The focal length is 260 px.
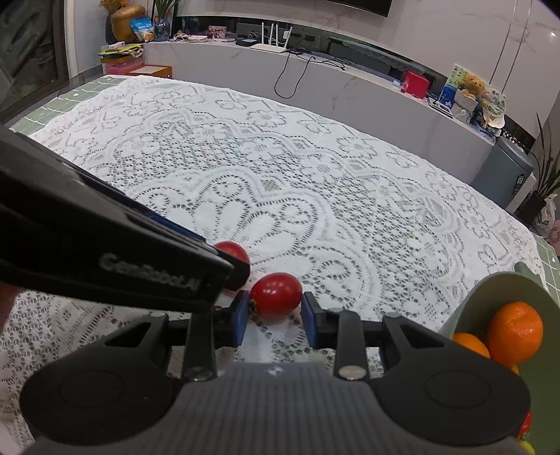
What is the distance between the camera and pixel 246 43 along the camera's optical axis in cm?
129.0

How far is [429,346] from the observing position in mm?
65

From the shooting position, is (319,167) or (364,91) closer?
(319,167)

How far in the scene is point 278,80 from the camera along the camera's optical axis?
1313mm

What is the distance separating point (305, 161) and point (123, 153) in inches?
8.58

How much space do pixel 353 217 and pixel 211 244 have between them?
0.443ft

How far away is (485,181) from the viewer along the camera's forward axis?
1.01 meters

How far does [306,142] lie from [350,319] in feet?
0.92

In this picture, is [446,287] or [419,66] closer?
[446,287]

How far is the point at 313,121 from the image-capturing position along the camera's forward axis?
37.6cm

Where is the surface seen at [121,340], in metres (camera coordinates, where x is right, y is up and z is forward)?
(-0.049, -0.033, 0.067)

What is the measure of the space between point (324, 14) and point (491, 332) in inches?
67.47

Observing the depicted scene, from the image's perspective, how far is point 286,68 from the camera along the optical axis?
1245 mm

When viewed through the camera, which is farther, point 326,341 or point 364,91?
point 364,91

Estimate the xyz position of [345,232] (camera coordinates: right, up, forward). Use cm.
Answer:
(6.3, 0.4, 23.1)

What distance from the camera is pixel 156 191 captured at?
0.23 metres

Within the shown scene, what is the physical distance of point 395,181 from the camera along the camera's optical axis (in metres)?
0.30
